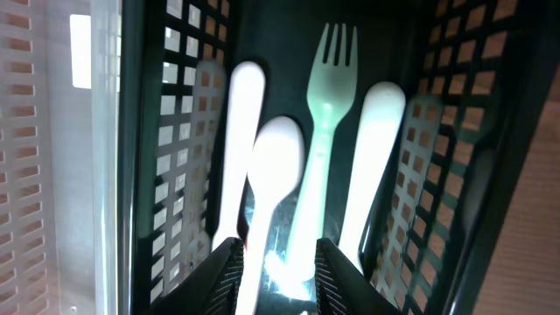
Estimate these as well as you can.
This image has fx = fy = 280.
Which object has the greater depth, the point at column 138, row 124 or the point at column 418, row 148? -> The point at column 418, row 148
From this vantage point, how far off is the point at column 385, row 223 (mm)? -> 162mm
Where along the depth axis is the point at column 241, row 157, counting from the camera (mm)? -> 171mm
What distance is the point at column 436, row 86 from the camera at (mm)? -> 124mm
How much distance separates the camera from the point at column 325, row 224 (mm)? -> 179mm
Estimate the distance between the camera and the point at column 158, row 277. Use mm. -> 126mm
